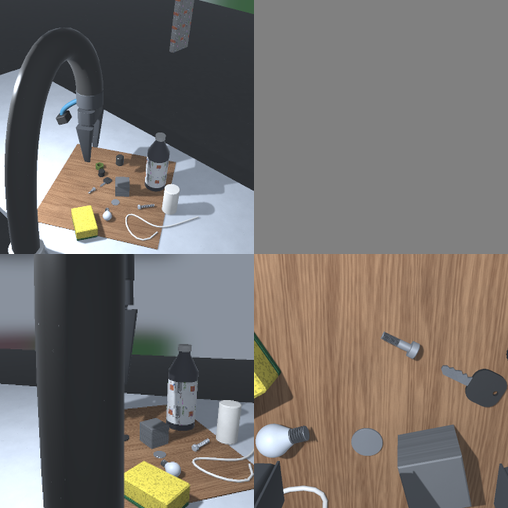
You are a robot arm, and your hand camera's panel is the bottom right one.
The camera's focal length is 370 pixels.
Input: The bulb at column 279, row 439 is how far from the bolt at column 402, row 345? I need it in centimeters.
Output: 11.3
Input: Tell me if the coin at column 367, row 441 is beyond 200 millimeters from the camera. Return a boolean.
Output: True
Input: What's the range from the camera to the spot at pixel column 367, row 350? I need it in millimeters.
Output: 262
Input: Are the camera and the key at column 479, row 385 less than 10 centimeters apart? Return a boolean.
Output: False
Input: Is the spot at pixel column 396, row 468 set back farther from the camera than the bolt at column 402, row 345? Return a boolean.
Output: True
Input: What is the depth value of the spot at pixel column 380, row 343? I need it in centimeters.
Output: 25.9
